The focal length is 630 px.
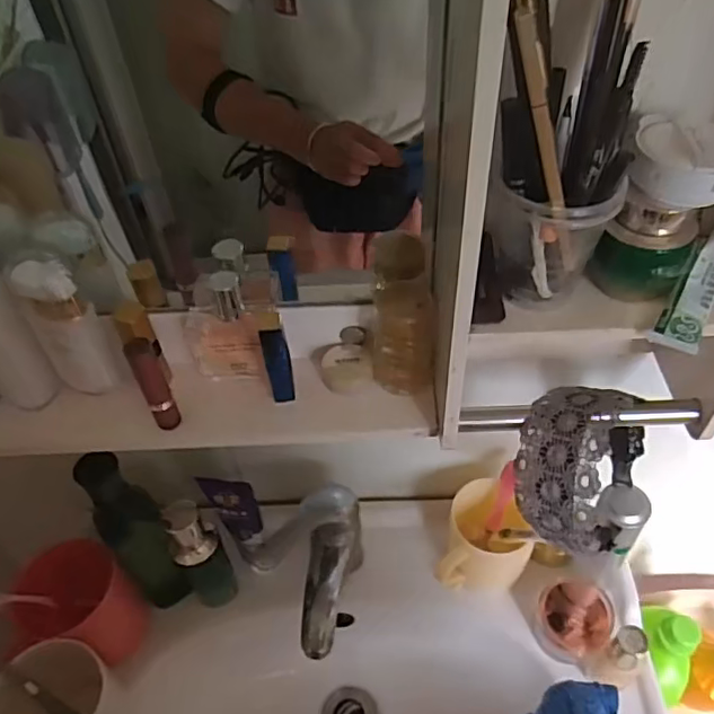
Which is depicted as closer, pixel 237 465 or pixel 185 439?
pixel 185 439

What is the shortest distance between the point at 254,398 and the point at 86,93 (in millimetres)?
1506

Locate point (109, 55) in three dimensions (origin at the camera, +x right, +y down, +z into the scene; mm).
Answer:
(-621, -758, 1630)

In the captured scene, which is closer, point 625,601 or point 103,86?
point 625,601

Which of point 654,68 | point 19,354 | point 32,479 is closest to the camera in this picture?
point 654,68

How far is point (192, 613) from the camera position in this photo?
2.127ft

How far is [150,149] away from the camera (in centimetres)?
181.0

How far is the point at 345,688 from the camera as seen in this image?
2.264ft

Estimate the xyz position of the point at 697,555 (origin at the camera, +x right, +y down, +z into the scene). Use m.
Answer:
(0.517, 0.302, 0.937)

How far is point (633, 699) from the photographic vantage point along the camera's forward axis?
22.71 inches

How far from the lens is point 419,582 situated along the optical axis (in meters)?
0.695

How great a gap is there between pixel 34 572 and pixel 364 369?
1.157 ft

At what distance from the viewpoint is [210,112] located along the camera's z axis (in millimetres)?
850

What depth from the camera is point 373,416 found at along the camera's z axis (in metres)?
0.496

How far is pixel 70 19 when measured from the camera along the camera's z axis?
62.32 inches

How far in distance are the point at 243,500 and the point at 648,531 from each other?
28.51 inches

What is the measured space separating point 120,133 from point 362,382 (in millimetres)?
1554

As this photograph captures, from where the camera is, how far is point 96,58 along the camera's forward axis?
1.640 meters

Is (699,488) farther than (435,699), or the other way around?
(699,488)

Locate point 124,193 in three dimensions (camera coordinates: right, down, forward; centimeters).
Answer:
(-66.5, -46.8, 184.6)

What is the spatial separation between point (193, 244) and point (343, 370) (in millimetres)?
1661

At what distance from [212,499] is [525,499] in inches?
11.05

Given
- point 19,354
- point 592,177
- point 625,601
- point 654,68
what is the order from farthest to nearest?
point 625,601 → point 19,354 → point 654,68 → point 592,177
